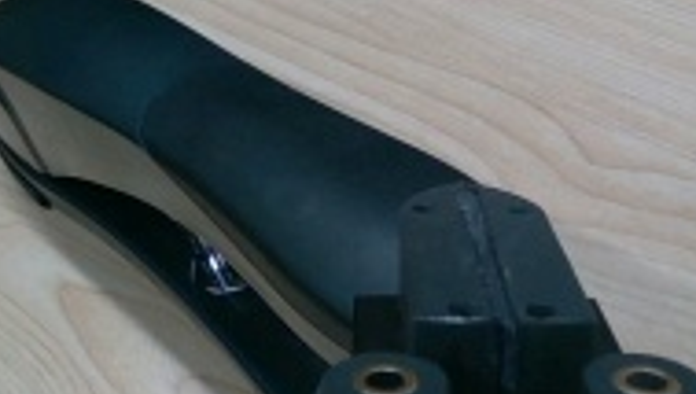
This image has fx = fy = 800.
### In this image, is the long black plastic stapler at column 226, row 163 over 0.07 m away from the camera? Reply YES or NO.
YES

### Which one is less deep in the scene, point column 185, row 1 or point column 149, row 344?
point column 149, row 344

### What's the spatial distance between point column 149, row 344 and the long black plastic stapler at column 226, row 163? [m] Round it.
approx. 0.07 m

